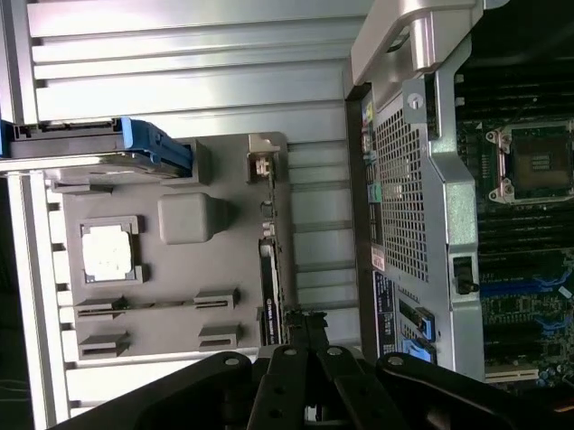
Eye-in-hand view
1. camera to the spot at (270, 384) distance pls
8.6 centimeters
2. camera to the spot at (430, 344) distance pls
21.3 centimeters
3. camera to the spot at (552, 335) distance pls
33.9 centimeters
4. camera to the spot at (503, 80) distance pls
33.1 centimeters
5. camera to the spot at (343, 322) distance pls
35.2 centimeters
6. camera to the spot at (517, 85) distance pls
33.2 centimeters
